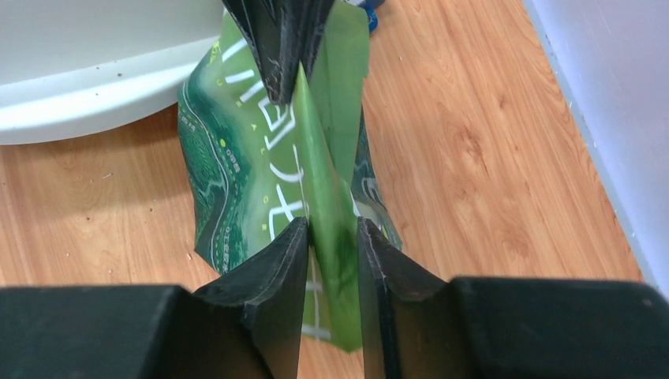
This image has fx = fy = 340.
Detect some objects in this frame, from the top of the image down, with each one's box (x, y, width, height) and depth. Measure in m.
1. white plastic container: [0, 0, 223, 144]; 0.199 m
2. white plastic container: [525, 0, 144, 299]; 0.391 m

